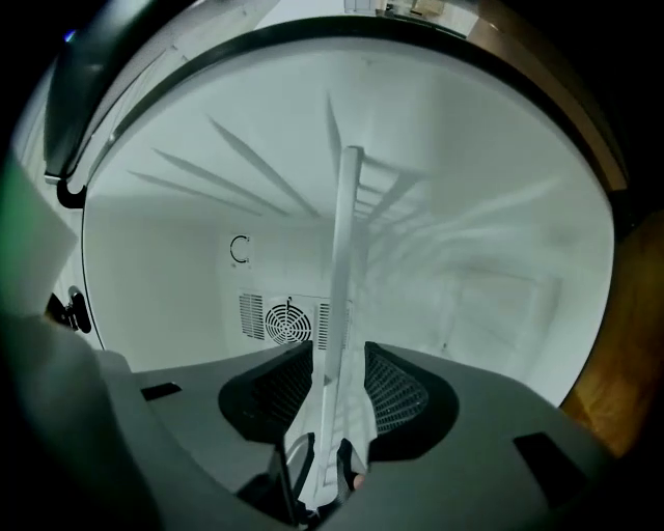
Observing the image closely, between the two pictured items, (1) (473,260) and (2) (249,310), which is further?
(2) (249,310)

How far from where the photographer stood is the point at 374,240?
0.730 feet

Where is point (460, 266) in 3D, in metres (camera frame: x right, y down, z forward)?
(0.175, 0.000, 0.185)

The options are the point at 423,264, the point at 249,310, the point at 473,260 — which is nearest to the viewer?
the point at 473,260

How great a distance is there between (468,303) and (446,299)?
0.128 feet

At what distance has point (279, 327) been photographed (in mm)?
248

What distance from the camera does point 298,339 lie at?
24.9 centimetres

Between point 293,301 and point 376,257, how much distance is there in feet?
0.480

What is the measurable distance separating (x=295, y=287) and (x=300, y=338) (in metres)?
0.089

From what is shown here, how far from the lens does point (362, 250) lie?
0.226 meters

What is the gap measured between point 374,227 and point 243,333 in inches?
11.84

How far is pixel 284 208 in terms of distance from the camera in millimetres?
170

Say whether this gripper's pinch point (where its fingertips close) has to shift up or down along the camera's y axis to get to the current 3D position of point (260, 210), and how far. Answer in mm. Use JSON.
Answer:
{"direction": "up", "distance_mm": 120}

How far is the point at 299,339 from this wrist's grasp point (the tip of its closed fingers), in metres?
0.169

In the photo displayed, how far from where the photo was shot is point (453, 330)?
186mm

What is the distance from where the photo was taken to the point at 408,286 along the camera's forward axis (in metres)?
0.222

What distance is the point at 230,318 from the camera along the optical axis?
26.0 centimetres

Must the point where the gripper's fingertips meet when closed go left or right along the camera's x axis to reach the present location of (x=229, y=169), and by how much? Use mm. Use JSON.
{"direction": "left", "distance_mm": 56}

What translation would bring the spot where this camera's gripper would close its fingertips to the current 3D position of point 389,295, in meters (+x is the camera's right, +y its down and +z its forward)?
(0.090, -0.009, 0.121)

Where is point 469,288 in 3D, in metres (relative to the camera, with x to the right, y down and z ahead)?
(0.178, 0.030, 0.169)

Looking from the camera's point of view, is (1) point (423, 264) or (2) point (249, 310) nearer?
(1) point (423, 264)

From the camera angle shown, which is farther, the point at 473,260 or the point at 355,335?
the point at 355,335

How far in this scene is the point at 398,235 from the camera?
0.217 meters

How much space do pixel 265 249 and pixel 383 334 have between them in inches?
9.25

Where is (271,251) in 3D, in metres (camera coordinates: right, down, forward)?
(-0.101, -0.023, 0.238)

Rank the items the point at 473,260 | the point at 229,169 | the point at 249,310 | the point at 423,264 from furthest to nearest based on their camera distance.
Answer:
the point at 249,310
the point at 423,264
the point at 473,260
the point at 229,169
